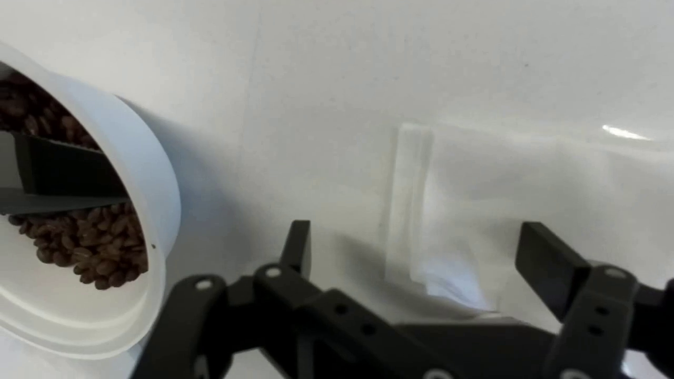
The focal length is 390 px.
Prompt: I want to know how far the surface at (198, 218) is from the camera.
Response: Approx. 21.5 cm

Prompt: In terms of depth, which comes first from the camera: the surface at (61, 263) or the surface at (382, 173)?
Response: The surface at (382, 173)

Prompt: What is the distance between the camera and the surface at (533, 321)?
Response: Approx. 18.4 cm

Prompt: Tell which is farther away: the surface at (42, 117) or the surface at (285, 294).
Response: The surface at (42, 117)

